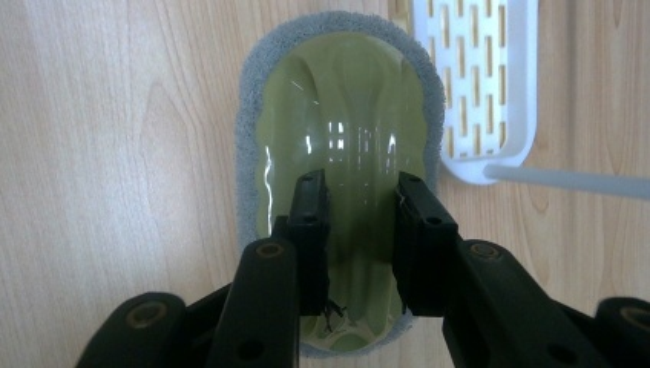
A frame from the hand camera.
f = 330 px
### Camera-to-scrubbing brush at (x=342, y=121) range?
94 mm

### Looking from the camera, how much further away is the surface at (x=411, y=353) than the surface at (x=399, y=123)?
112 mm

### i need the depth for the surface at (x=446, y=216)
78 mm

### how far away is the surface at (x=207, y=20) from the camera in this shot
160 mm

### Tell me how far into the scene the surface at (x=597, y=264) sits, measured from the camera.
238 mm

